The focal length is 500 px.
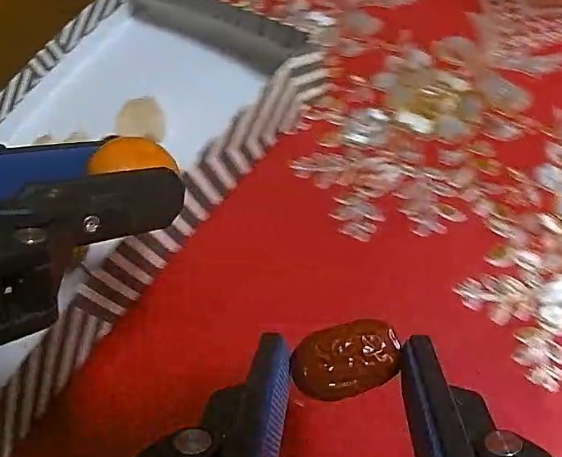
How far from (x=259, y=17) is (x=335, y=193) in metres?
0.116

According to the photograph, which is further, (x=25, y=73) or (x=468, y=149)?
(x=25, y=73)

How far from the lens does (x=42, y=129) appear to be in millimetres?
352

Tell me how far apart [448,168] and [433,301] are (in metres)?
0.068

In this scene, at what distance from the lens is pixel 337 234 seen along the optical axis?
0.751ft

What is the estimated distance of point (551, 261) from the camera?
188mm

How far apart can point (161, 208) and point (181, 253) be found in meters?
0.110

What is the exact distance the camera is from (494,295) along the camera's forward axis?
0.626 ft

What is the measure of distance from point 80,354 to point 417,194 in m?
0.188

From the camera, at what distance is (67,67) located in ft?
1.213

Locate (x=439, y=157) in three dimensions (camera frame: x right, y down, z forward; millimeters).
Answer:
(77, -35, 230)

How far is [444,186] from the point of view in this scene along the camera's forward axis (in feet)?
0.728

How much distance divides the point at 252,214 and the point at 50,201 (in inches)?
5.87

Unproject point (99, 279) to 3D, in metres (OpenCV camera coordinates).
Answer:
(-0.086, 0.024, 0.221)

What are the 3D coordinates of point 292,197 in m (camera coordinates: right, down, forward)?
(0.006, -0.015, 0.247)

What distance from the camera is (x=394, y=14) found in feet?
0.944

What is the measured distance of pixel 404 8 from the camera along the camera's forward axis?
288mm

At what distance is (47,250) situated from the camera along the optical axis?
0.085 m

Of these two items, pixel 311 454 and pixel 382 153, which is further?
pixel 382 153

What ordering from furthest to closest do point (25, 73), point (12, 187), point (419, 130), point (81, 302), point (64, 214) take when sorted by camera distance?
point (25, 73), point (419, 130), point (81, 302), point (12, 187), point (64, 214)

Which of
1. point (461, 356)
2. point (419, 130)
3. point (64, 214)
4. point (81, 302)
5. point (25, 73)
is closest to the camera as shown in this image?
point (64, 214)

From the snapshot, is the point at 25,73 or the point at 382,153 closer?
the point at 382,153
